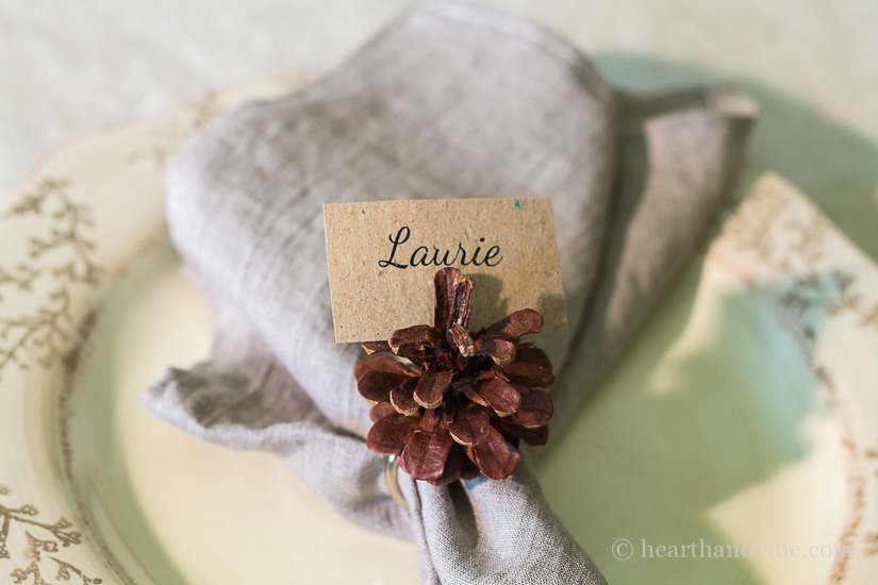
**What's the distance to the kraft paper place card from the camera position?**
29.7 cm

**What's the actual width across the pine cone?**
5.7 cm

**Whats the length of the kraft paper place card**
6.3 cm

